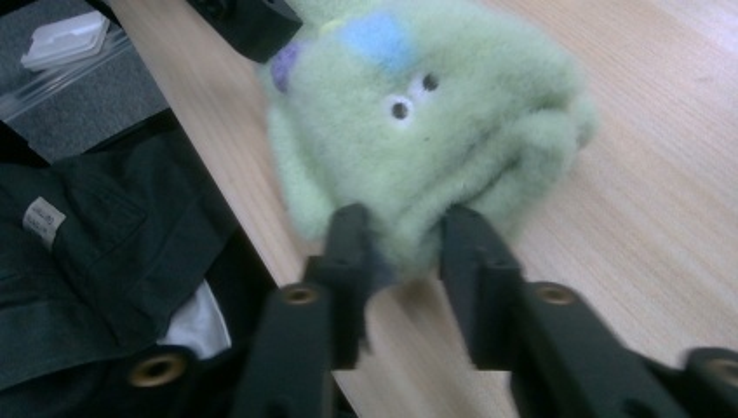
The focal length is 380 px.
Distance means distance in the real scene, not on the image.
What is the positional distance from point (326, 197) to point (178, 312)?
6.69 inches

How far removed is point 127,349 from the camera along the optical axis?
0.204 meters

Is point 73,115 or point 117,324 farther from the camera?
point 73,115

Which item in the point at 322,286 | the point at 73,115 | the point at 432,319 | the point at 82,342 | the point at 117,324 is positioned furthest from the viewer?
the point at 73,115

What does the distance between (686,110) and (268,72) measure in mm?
150

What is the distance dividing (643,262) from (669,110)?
6.1 centimetres

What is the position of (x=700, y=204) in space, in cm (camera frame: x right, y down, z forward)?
(10.9, -0.1, 12.3)

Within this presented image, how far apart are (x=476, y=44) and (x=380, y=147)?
0.031 metres

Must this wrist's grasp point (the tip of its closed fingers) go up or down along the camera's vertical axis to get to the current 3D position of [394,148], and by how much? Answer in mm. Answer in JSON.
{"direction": "up", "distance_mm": 21}

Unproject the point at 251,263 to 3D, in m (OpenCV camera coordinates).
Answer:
(-0.070, 0.033, 0.228)

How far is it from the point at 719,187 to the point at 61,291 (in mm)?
294

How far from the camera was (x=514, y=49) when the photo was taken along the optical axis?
3.28 inches

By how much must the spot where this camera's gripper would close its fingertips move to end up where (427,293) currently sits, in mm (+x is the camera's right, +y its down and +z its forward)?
(10, 21, 10)

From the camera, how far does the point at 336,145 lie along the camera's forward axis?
93 mm

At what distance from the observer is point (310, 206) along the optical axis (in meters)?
0.100

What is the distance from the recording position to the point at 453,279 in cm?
8.2

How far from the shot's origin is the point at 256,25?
0.120 metres

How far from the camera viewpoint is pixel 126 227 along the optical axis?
9.87 inches

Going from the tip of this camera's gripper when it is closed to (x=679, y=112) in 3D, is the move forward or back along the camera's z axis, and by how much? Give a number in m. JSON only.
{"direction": "forward", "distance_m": 0.024}

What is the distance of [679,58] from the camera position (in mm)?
145

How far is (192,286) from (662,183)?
23.4 centimetres

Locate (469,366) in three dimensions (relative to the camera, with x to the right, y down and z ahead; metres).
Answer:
(0.030, 0.047, 0.112)

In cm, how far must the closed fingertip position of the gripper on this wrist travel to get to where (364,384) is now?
4.7

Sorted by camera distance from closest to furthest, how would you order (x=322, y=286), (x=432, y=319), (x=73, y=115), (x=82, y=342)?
(x=322, y=286) → (x=432, y=319) → (x=82, y=342) → (x=73, y=115)

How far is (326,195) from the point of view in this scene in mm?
99

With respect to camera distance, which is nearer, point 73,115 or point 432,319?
point 432,319

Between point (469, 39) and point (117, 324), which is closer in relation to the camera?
point (469, 39)
